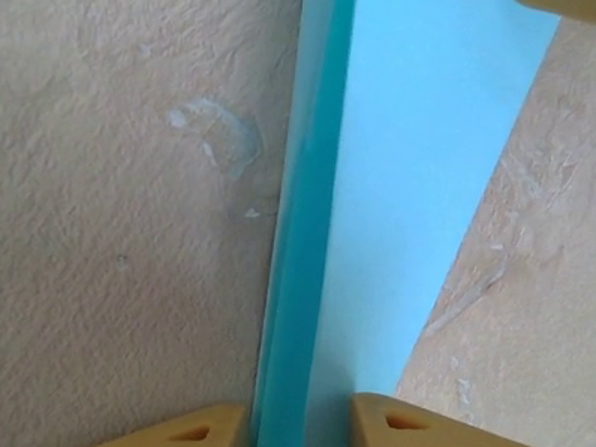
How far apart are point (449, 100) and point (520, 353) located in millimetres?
65

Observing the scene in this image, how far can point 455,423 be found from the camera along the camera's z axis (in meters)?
0.080

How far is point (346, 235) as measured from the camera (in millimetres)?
95

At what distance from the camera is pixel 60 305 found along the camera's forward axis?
0.076 m

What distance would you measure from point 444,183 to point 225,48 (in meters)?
0.047

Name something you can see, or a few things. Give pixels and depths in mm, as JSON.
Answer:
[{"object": "paper", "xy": [429, 153], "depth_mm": 102}]

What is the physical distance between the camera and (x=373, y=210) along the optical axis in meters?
0.097

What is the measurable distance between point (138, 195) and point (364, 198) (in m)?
0.036

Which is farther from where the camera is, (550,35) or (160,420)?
(550,35)

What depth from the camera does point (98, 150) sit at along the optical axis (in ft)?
0.246

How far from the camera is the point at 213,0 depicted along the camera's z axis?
0.263 feet

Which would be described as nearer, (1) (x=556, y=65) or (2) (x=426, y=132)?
(2) (x=426, y=132)

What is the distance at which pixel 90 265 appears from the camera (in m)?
0.077

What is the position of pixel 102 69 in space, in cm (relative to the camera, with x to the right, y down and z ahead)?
(-2.5, -2.0, 7.4)

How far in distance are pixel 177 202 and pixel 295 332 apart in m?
0.028

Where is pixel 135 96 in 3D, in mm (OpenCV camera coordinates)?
(-22, -17, 77)

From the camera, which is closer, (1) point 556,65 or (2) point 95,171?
(2) point 95,171

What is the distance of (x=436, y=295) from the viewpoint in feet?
0.375
